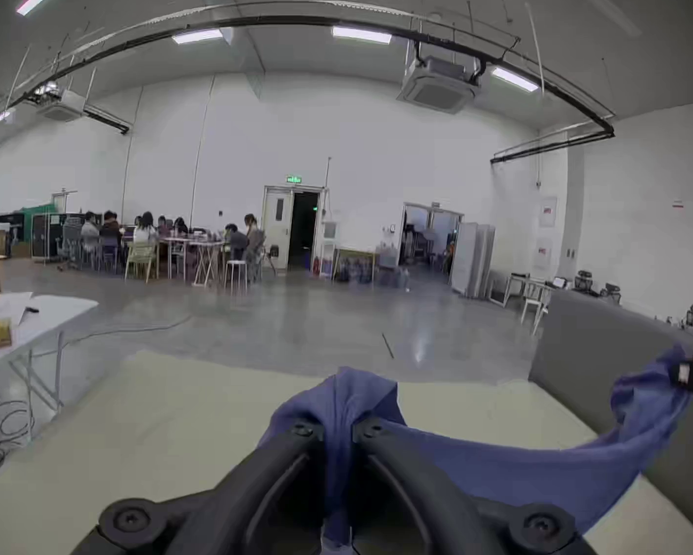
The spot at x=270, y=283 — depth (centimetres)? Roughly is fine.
About 535 cm
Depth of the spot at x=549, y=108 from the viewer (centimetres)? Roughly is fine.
About 523 cm
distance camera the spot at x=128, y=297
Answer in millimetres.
About 3170 mm
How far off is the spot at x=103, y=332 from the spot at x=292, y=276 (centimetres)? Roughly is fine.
About 453 cm
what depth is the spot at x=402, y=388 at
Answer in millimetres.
About 1071 mm
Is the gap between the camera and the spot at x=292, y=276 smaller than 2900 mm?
Nope
